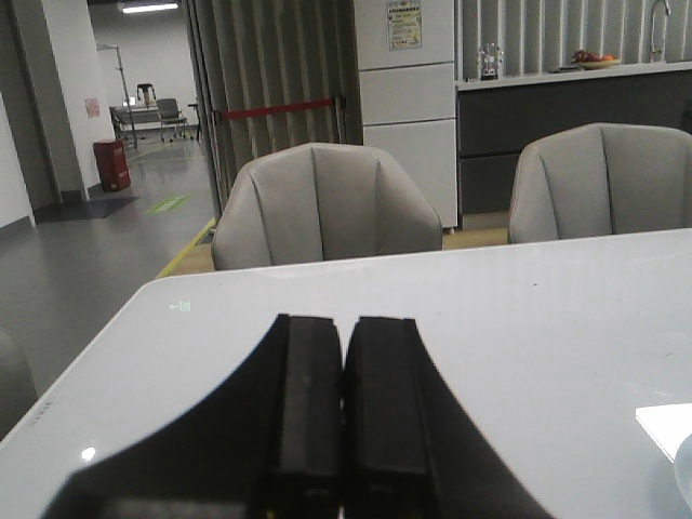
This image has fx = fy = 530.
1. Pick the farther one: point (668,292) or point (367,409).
point (668,292)
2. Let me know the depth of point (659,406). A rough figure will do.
~48 cm
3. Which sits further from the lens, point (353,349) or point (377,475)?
point (353,349)
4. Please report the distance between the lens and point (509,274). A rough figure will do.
~81 cm
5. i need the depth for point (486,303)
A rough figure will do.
~72 cm
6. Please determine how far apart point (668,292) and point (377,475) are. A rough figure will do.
~76 cm
